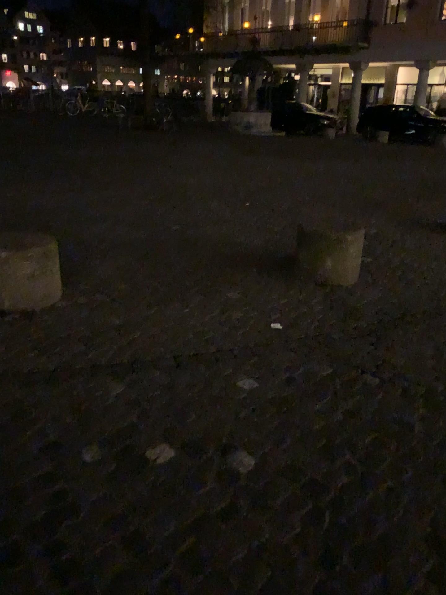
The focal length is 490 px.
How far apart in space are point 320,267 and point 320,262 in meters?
0.04

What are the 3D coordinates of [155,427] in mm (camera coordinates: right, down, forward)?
(-273, 562, 2023)

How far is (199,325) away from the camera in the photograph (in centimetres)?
296

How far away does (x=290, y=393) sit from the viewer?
2291 millimetres

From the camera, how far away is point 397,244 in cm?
455

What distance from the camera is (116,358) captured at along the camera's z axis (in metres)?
2.59

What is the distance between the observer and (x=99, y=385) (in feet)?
7.66

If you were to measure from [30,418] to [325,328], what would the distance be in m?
1.74

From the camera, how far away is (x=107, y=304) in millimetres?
3205

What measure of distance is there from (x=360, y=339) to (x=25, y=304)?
6.72 ft

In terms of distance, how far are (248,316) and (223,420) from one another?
1.10m

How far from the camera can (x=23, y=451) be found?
189 cm

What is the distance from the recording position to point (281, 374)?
247cm

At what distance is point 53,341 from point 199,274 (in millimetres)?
1317

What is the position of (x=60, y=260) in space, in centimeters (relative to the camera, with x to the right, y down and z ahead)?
(-129, -25, 394)

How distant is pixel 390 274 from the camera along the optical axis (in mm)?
3850

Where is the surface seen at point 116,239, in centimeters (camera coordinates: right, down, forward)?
(-97, -47, 448)
